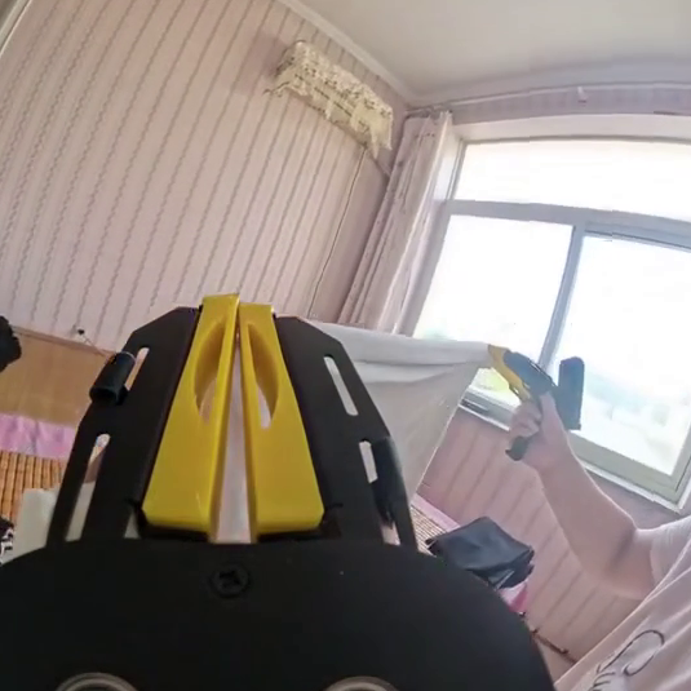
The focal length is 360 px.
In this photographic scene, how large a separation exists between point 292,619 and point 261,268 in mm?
2453

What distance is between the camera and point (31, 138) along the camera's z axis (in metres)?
1.11

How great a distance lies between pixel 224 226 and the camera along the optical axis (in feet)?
6.80

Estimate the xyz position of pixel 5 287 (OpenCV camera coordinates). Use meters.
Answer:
(-1.803, -0.264, 1.357)

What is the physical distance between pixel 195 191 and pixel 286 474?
7.126 ft

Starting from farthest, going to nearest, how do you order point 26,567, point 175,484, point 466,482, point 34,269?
1. point 466,482
2. point 34,269
3. point 175,484
4. point 26,567

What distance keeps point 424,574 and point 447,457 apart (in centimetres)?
232.3

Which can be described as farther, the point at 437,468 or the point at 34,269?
the point at 437,468

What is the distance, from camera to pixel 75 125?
1.24 metres

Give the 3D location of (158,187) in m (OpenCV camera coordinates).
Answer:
(-1.015, -0.875, 1.700)

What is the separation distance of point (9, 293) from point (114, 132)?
3.558 feet

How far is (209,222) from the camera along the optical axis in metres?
2.00

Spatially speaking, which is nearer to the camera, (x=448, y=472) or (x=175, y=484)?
(x=175, y=484)

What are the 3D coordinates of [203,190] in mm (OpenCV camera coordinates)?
(-805, -907, 1878)

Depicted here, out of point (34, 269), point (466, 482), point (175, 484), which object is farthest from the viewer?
point (466, 482)

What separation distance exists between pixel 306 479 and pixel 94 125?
2.07 meters

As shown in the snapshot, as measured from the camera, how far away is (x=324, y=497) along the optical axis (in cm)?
7.0

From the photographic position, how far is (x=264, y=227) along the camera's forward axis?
2.25 meters

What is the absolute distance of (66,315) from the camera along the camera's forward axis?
1664 mm

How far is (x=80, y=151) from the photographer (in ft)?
4.34

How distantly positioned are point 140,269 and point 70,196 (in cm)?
59.3

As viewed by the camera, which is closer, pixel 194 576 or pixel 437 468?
pixel 194 576

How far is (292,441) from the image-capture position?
0.08 meters
